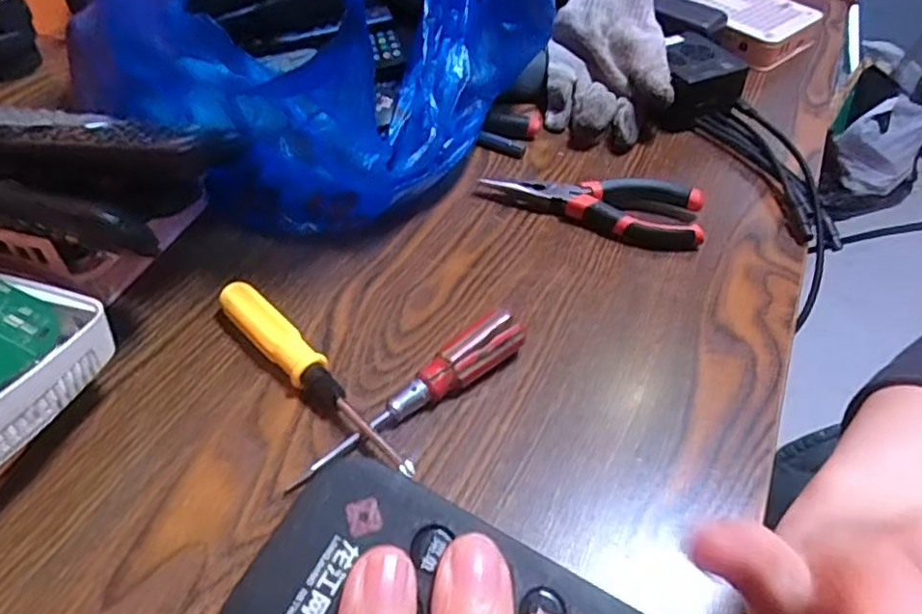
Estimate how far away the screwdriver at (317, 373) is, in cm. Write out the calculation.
Opposite edges: (226, 284), (411, 477)
Real size across the view ≈ 14.0 cm
Apparent size = √((411 - 226)² + (477 - 284)²) = 267 px
Focal length ≈ 640 px
Depth = focal length × real size / apparent size = 640 × 14.0 / 267 = 33.6 cm
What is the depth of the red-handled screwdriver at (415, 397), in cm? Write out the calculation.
Opposite edges: (285, 490), (523, 332)
Real size across the view ≈ 14.7 cm
Apparent size = √((523 - 285)² + (490 - 332)²) = 286 px
Depth = focal length × real size / apparent size = 640 × 14.7 / 286 = 32.9 cm
